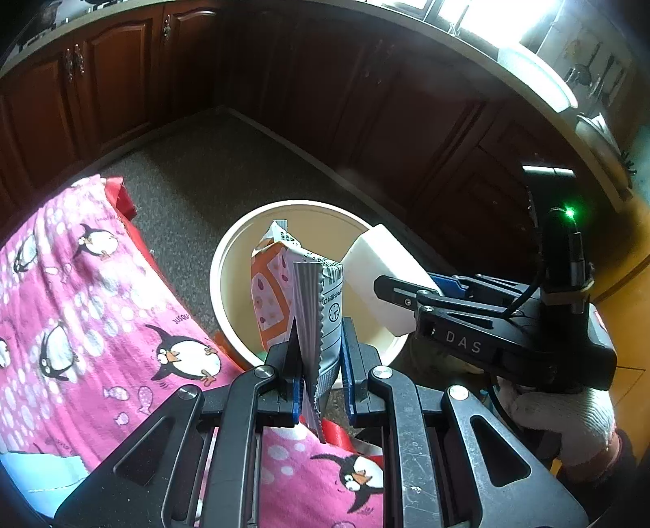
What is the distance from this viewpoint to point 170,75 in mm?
743

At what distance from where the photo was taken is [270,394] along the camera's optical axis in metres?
0.074

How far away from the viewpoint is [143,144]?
0.919m

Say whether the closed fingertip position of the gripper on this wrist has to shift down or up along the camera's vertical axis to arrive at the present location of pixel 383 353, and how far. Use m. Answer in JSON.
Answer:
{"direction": "down", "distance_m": 0.074}

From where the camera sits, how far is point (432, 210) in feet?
2.862

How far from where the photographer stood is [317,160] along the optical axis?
107.0 cm

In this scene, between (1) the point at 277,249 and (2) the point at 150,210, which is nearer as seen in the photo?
(1) the point at 277,249

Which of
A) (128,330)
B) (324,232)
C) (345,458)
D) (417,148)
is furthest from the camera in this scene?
(417,148)

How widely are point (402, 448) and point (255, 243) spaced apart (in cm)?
34.3

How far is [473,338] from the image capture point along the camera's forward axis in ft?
0.322

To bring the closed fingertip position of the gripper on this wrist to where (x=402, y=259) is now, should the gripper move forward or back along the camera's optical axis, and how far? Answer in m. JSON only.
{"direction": "forward", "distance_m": 0.059}

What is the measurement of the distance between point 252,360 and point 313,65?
1.026m

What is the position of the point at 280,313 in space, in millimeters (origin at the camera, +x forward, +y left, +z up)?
(129, 22, -25)

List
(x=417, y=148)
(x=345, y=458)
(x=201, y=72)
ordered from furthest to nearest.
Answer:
(x=201, y=72) → (x=417, y=148) → (x=345, y=458)

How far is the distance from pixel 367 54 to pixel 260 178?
66.7cm

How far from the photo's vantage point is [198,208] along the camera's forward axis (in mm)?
855

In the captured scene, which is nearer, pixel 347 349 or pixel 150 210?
pixel 347 349

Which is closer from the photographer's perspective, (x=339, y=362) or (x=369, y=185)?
(x=339, y=362)

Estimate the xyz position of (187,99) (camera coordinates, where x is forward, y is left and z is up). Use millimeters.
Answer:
(939, 690, 854)

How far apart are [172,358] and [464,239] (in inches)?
38.67

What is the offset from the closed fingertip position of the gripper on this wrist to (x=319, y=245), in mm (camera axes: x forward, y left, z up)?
(302, 2, 70)

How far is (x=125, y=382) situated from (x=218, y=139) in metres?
1.252

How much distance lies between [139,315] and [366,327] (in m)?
0.351

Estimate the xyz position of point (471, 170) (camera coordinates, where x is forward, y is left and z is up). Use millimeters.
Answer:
(685, -502, 318)

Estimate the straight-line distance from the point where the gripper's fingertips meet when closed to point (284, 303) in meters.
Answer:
0.025

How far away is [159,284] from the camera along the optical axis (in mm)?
174

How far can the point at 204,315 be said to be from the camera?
68.1cm
